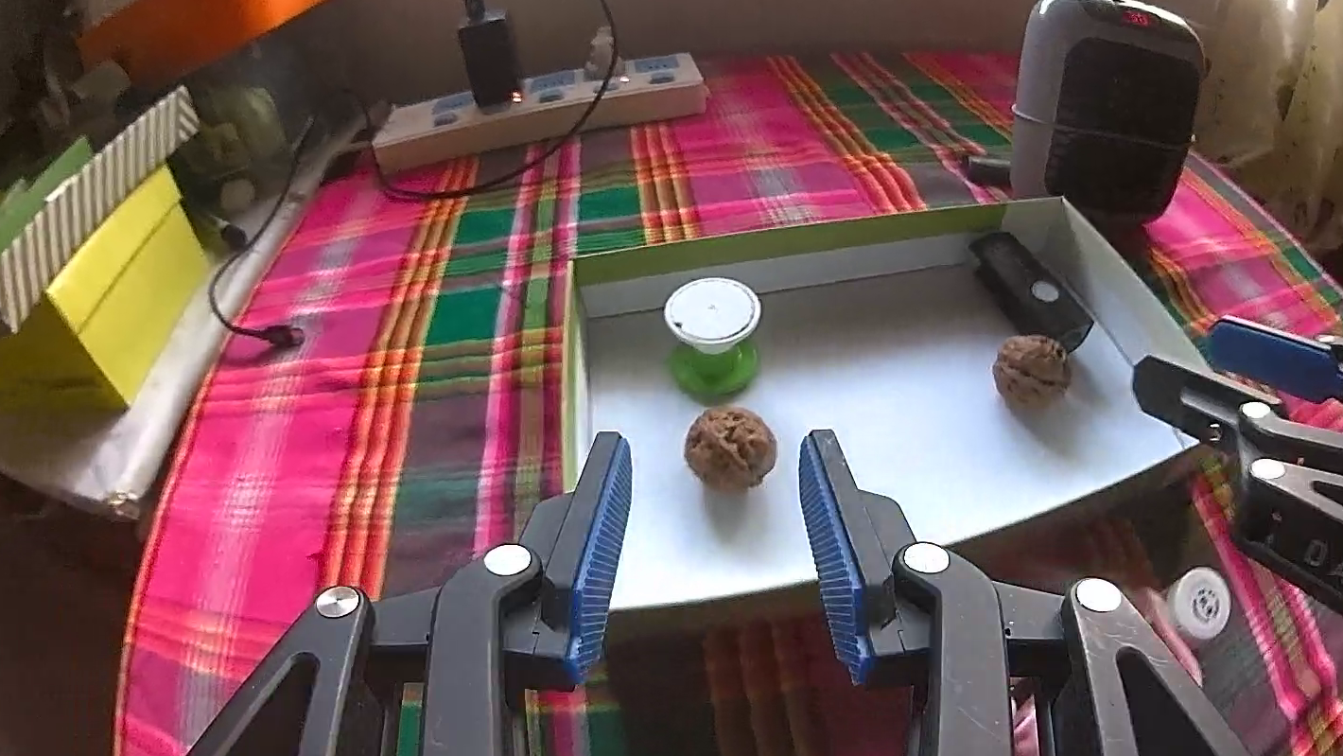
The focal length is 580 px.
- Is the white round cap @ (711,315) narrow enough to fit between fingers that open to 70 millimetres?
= Yes.
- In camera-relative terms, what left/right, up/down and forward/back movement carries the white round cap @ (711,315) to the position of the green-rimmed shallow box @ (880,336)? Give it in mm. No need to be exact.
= 71 right, 10 down, 30 forward
